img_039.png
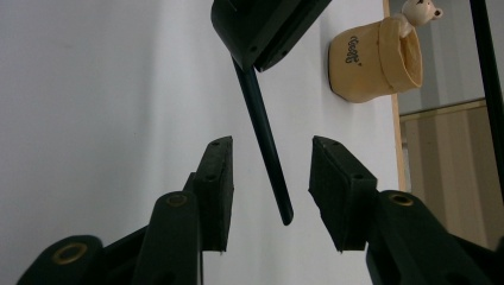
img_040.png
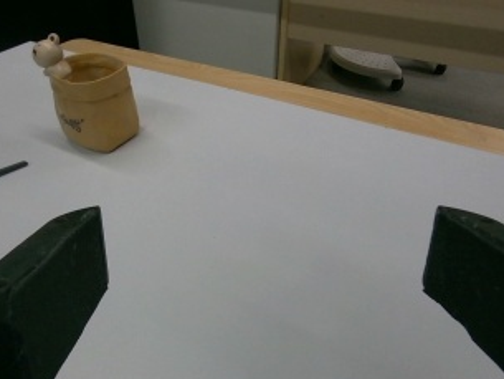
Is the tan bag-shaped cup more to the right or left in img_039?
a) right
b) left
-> a)
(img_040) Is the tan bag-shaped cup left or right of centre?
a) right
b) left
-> b)
